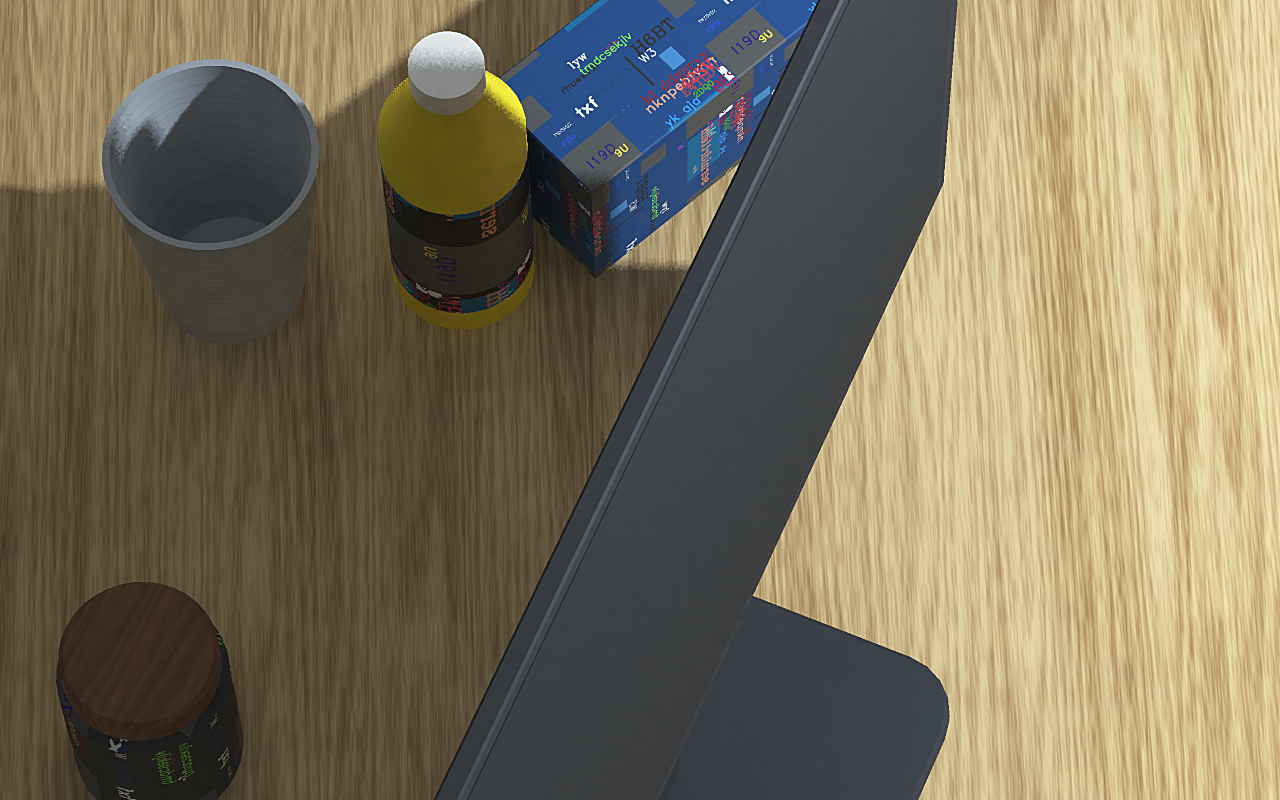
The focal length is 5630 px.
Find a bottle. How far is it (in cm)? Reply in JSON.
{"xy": [456, 187], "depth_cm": 222.0}
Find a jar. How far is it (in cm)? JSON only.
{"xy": [149, 696], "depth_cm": 215.2}
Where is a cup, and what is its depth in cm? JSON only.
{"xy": [216, 187], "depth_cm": 232.8}
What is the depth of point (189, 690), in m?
2.153
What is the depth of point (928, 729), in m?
2.235
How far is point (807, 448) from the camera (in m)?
2.175
